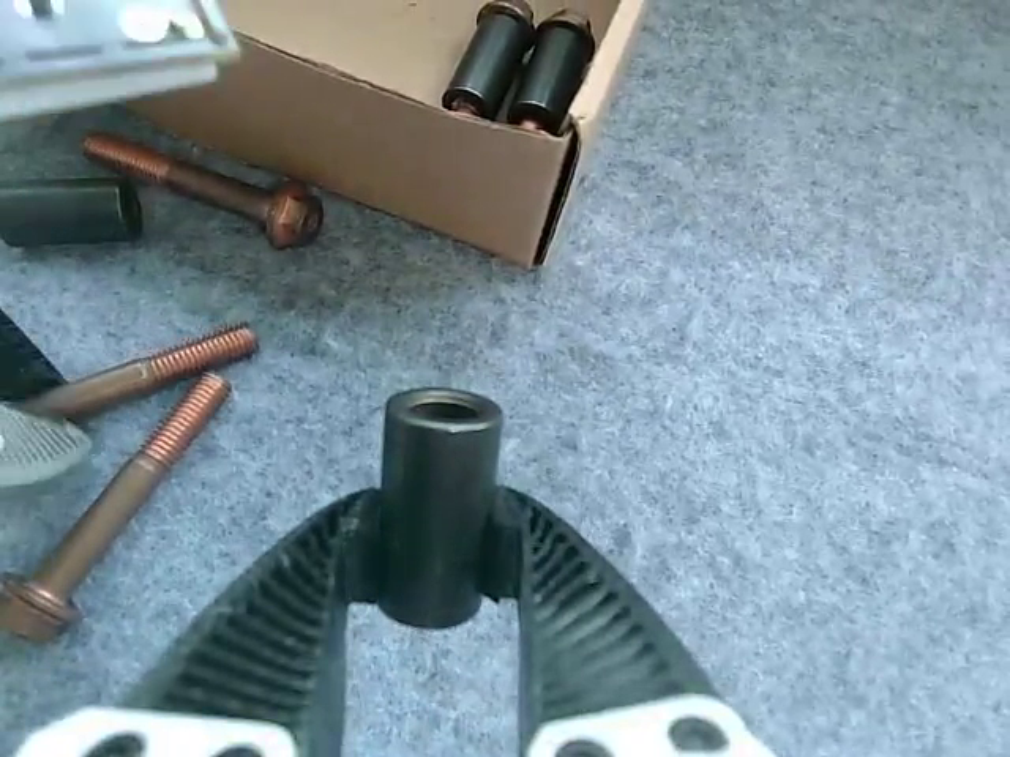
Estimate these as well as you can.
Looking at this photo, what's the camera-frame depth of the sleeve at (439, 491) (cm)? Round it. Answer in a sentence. Along the camera's viewing axis, the sleeve at (439, 491) is 11 cm out.
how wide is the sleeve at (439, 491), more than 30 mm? Nope
